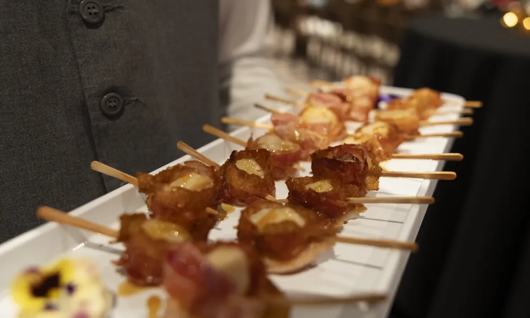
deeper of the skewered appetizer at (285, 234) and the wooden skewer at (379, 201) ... The wooden skewer.
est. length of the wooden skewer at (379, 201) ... 0.086 m.
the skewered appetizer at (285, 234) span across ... 0.044 m.
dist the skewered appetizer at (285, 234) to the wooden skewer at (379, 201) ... 0.065 m.
